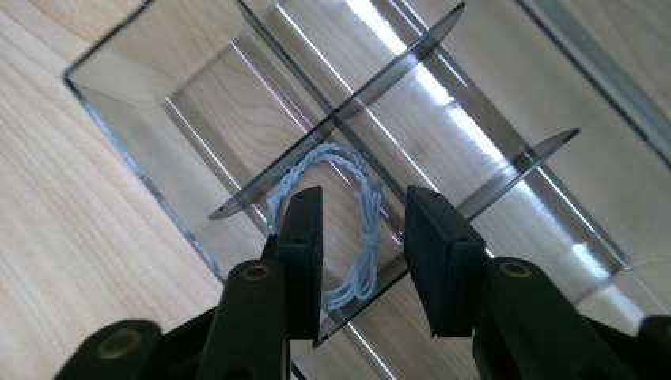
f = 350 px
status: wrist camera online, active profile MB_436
- i need the depth for point (360, 122)
(Unit: cm) Answer in JSON.
- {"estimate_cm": 14.5}
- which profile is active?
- MB_436
- In the actual world, the box at pixel (197, 102) is how far from point (70, 274) (cm)? Answer in JSON.
- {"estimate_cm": 9.7}
- Find the depth of the box at pixel (197, 102). (Unit: cm) Answer in JSON.
- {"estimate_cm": 15.1}
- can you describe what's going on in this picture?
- a black two-fingered gripper is reaching over a clear, smoky plastic organizer with dividers. a bundle of light blue cord sits in one of the compartments, and the rest look empty. it's all on a light wood-grain surface.
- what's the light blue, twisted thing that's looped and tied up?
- a bundle of cord or string
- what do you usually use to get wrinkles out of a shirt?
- an iron
- What's the distance from my viewpoint to point (358, 263) (cm)? Answer in JSON.
- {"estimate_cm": 14.5}
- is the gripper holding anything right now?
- doesn't look like it, the jaws are open
